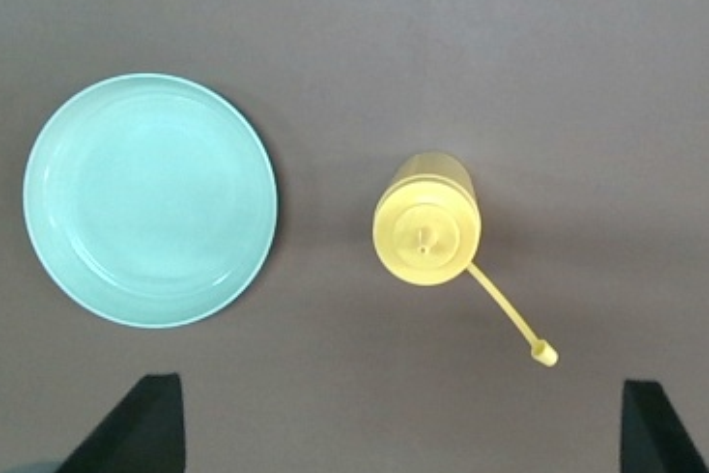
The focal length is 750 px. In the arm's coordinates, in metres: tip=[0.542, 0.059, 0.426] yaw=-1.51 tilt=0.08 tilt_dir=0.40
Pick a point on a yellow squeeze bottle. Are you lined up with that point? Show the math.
Yellow squeeze bottle: at (425, 224)
Going straight down, the gripper lands at: (448, 215)
Offset right in the image ≈ -0.012 m
Offset up in the image ≈ -0.005 m
Image right, in the arm's axes = (cos(yaw), sin(yaw)) = (cos(-1.51), sin(-1.51)) = (0.061, -0.998)
Image up, in the arm's axes = (-sin(yaw), cos(yaw)) = (0.998, 0.061)
Move = offset right × image right + offset up × image up = -0.012 × (0.061, -0.998) + (-0.005) × (0.998, 0.061) = (-0.006, 0.012) m
New position = tip + move = (0.542, 0.059) + (-0.006, 0.012) = (0.536, 0.071) m
Distance to move = √((-0.006)² + 0.012²) = 0.013 m
Lined up (within 0.02 m)? 0.013 < 0.02, so yes
